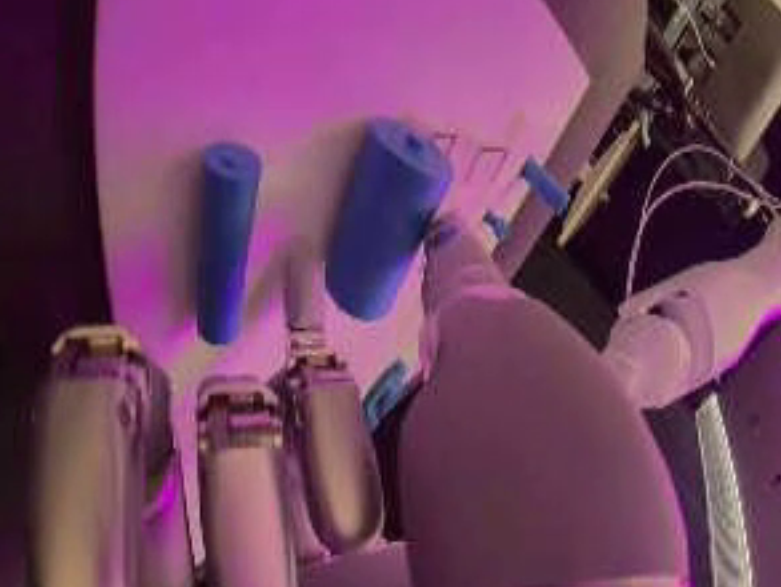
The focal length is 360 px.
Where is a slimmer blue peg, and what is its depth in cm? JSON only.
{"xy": [227, 238], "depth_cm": 8.2}
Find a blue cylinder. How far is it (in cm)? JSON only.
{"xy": [387, 217], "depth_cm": 12.2}
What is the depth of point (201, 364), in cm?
12.8
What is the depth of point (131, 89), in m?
0.056
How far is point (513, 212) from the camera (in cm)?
35.4
